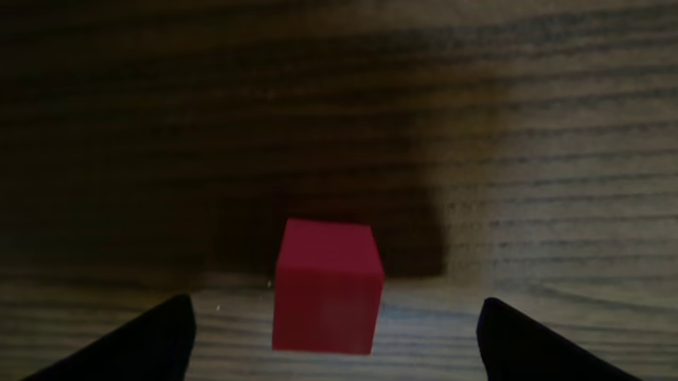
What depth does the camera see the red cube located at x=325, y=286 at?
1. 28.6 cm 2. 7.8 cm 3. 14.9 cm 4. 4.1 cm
2
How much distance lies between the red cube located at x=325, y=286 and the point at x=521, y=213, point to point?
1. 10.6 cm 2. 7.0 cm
2
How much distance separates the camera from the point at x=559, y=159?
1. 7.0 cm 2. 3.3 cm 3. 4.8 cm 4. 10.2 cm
4
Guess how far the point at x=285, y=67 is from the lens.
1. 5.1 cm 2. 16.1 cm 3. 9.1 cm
3
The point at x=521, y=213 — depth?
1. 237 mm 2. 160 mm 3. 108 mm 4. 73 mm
3
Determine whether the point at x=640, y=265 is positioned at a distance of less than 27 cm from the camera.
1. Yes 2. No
1
